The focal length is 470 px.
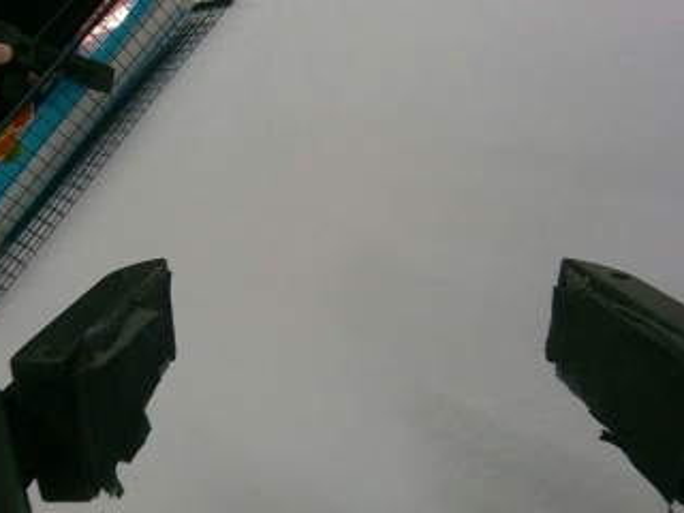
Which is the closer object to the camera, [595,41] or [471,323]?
[471,323]

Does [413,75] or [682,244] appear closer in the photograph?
[682,244]

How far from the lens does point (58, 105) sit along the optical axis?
399 millimetres

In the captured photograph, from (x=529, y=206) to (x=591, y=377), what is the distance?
129 mm

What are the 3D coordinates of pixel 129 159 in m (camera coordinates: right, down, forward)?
(-0.178, -0.082, 0.380)

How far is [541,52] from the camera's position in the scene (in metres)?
0.245

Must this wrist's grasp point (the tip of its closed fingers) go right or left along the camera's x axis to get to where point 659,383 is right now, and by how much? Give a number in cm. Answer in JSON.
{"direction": "right", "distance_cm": 4.3}

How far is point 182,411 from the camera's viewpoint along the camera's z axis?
0.227 meters

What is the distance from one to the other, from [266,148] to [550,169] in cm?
17.6

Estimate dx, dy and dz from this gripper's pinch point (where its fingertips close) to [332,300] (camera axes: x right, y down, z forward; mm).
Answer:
(-8, 14, 109)

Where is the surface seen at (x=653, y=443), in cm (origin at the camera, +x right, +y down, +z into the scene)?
(4.7, 2.8, 7.2)

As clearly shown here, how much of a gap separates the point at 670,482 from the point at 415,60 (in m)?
0.265

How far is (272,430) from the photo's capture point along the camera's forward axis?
0.201m

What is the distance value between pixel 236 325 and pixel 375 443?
9.8cm

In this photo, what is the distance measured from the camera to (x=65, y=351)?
0.199ft

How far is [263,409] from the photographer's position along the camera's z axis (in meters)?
0.208

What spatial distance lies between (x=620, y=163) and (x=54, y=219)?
405mm

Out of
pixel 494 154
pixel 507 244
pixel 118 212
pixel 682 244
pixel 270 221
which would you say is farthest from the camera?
pixel 118 212

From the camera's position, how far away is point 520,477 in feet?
0.504

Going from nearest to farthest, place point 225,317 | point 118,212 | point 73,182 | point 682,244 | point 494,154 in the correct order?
point 682,244 < point 494,154 < point 225,317 < point 118,212 < point 73,182

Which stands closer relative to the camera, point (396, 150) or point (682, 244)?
point (682, 244)

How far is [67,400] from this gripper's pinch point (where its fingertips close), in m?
0.067

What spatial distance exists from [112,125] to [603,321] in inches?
17.81

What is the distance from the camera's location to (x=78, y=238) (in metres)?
0.353

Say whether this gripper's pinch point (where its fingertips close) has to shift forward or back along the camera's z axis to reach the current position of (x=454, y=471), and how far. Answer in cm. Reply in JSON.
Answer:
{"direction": "forward", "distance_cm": 5.0}

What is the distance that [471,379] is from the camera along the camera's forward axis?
176 millimetres

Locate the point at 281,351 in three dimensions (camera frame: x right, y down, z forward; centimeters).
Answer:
(-2.9, 4.5, 21.9)
